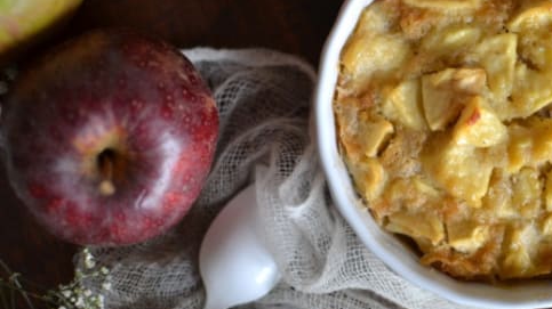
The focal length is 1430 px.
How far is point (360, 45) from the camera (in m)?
0.470
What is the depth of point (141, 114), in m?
0.464
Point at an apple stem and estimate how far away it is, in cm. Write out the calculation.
Location: (106, 172)
Edges: (105, 149), (106, 196)
Apparent size = sqrt((106 - 105)**2 + (196 - 149)**2) = 47 px
Actual size ~ 1.5 cm
Distance from the camera = focal length * actual size / apparent size = 1430 * 1.5 / 47 = 45.6 cm
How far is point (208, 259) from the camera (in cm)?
50.7
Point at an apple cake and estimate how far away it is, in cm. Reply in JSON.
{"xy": [512, 106], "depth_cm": 46.5}
